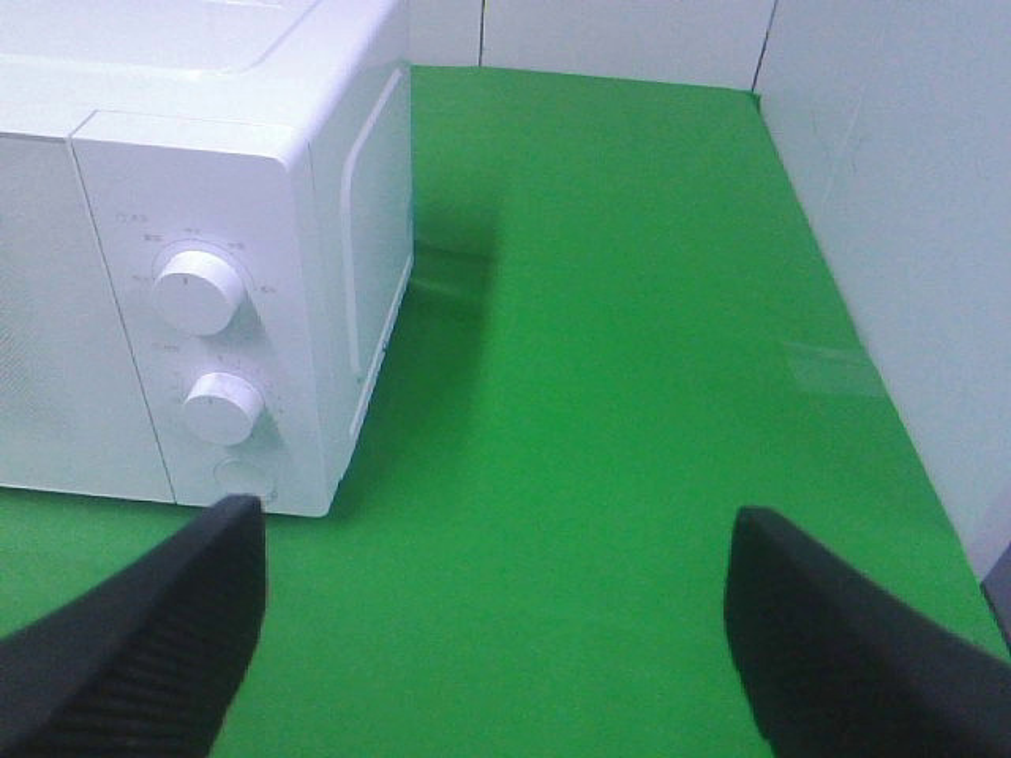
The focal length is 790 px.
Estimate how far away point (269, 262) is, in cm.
35.7
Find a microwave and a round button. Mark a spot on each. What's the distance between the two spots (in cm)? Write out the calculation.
Microwave: at (206, 153), depth ≈ 32.5 cm
Round button: at (198, 292), depth ≈ 35.0 cm
Gap in the image plane ≈ 5.7 cm
Depth gap = 35.0 - 32.5 = 2.5 cm
Total distance = √(gap in the image plane² + depth gap²) = √(5.7² + 2.5²) = 6.2 cm
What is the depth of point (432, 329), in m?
0.631
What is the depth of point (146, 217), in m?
0.345
